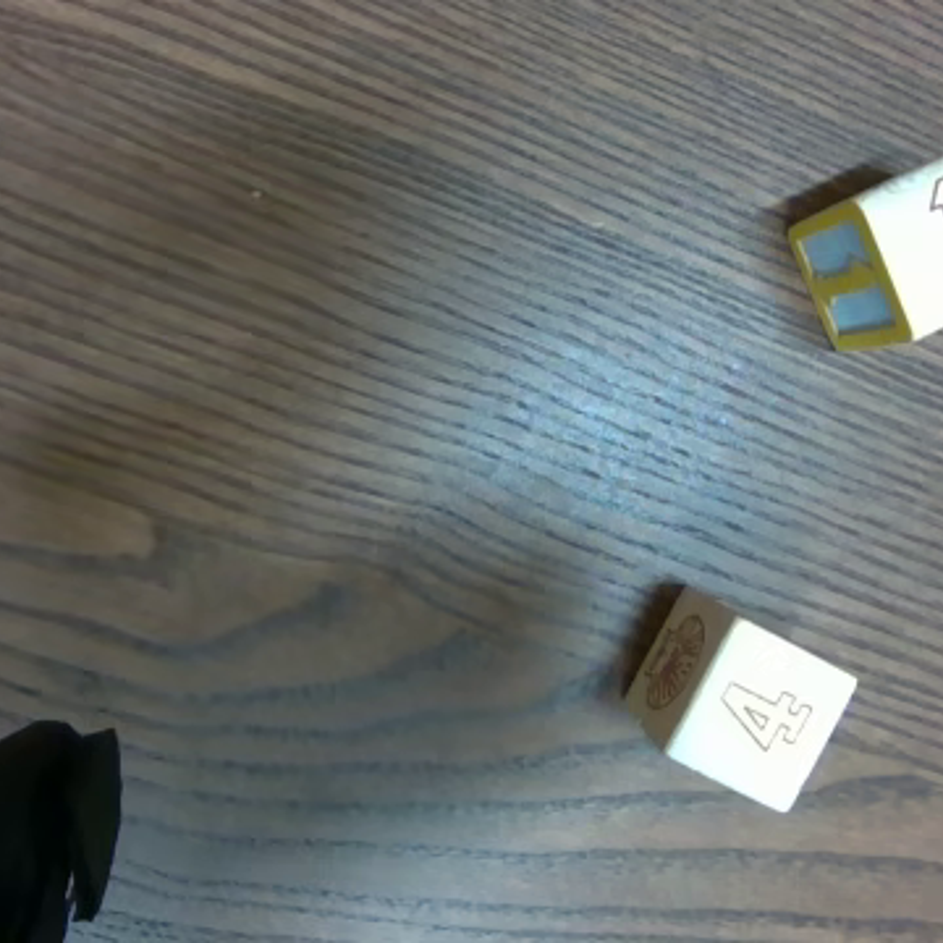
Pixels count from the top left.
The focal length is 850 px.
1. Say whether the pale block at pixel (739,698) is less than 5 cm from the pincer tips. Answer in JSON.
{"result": false}
